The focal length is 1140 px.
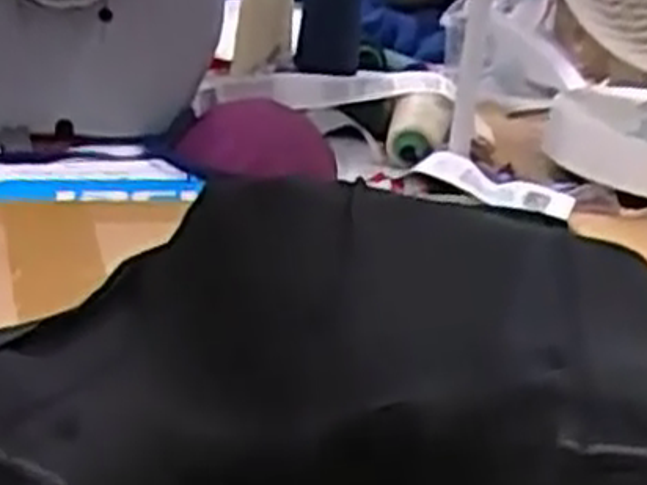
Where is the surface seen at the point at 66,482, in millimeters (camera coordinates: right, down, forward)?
(-106, 99, 469)

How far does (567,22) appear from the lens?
1278 millimetres

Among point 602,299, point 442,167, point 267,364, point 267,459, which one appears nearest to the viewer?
point 267,459

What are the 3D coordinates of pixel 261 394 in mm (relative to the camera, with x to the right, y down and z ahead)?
(-28, 69, 514)

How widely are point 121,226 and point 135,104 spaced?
0.172 m

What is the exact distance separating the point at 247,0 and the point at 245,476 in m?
0.797

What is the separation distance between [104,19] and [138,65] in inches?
1.80

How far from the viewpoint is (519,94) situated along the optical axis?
42.49 inches

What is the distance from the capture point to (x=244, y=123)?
88.6 cm

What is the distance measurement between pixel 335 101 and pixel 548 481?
61.5cm

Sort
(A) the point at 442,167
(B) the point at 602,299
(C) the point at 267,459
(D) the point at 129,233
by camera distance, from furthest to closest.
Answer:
(A) the point at 442,167, (D) the point at 129,233, (B) the point at 602,299, (C) the point at 267,459

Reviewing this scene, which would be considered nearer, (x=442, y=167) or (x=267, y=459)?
(x=267, y=459)

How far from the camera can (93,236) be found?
732 mm

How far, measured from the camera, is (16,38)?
838mm

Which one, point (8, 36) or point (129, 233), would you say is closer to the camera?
point (129, 233)

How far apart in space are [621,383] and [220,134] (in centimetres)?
55.1

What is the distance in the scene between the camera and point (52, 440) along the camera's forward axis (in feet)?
1.624

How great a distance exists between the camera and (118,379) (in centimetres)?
52.5

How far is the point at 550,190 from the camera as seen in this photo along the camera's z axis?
794mm

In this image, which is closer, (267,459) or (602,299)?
(267,459)

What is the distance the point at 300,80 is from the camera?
0.919m

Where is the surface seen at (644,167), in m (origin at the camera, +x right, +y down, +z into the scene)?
(0.231, -0.054, 0.821)

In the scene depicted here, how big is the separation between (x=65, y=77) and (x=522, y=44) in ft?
1.610
